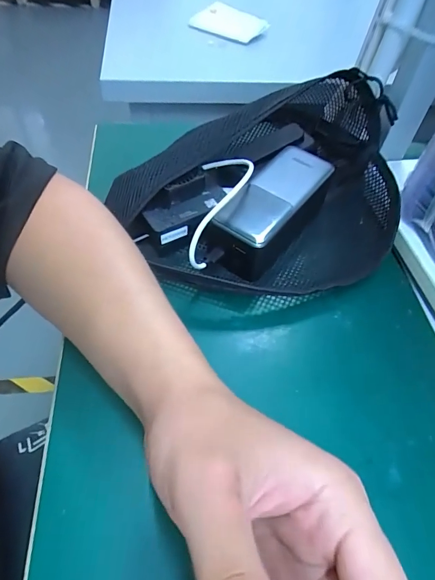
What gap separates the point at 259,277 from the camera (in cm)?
33.5

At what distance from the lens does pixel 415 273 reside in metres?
0.320

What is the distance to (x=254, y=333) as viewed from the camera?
30.2cm

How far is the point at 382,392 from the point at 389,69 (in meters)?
0.298

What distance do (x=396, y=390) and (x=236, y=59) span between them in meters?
0.656

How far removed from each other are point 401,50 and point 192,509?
0.400 m

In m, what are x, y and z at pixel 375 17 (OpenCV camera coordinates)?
(0.146, -0.250, 0.346)

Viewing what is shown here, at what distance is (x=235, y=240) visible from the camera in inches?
12.23

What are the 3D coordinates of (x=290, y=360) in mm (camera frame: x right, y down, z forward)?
(57, 55, 294)

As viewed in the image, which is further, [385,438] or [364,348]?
[364,348]

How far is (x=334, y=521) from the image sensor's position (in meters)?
0.133

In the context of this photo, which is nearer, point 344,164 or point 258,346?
point 258,346

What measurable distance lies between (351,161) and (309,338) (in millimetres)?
203

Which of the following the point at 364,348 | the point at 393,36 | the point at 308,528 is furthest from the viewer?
the point at 393,36

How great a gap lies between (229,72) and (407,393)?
27.75 inches

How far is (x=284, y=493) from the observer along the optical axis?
13.8cm

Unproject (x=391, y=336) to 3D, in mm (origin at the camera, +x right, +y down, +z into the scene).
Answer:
(142, 38, 306)

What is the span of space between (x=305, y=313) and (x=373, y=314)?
0.187ft

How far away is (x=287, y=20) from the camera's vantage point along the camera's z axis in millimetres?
639

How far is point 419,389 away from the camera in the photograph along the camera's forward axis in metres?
0.281

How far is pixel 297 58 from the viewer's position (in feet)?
2.495

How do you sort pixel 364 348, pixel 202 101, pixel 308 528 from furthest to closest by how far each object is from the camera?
pixel 202 101
pixel 364 348
pixel 308 528

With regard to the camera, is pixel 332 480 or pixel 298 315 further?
pixel 298 315
